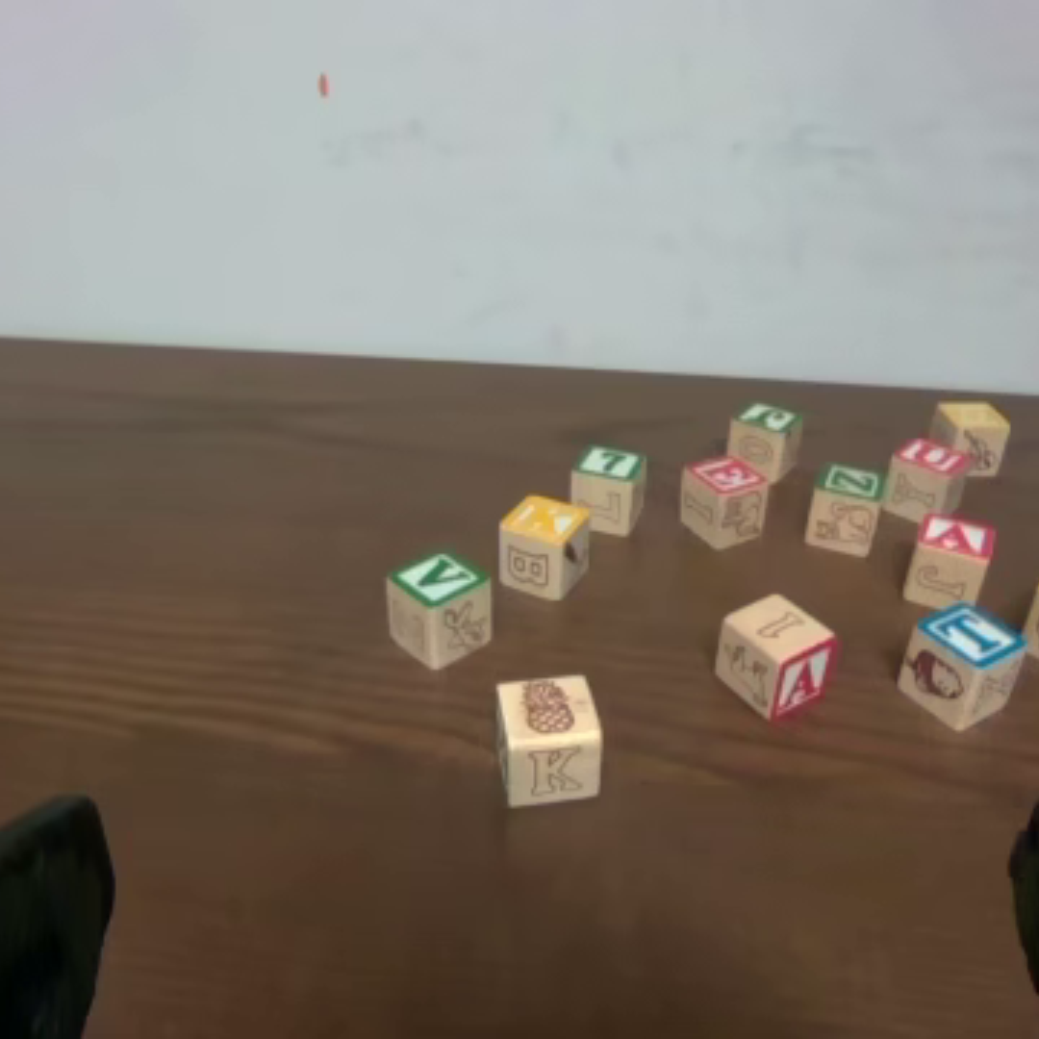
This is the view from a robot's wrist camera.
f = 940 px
[request] From the camera's spot, on which side of the blue-lettered cube at column 962, row 665 should I tell someone to look for the yellow-faced cube at column 544, row 523, left or right?
[reply] left
[request] Suppose a gust pushed the blue-lettered cube at column 962, row 665 leftward in the camera's view. Would that bring it nearer to the yellow-faced cube at column 544, row 523 side to side?
[reply] yes
